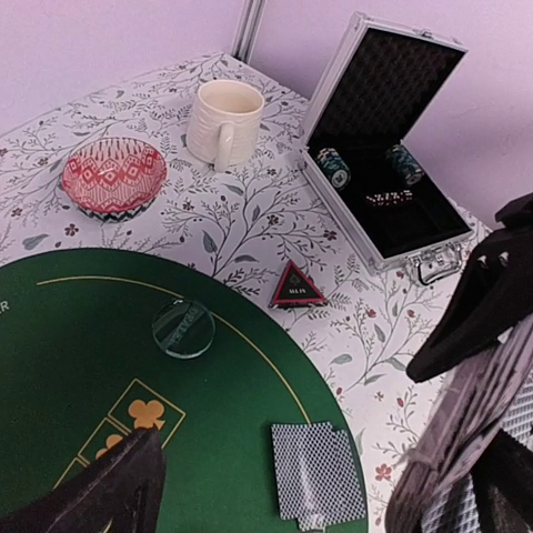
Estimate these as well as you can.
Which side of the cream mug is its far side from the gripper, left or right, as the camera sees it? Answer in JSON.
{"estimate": "left"}
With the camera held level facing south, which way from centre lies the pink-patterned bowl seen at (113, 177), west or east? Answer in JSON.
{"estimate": "east"}
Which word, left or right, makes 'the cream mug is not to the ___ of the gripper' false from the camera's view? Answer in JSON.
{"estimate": "left"}
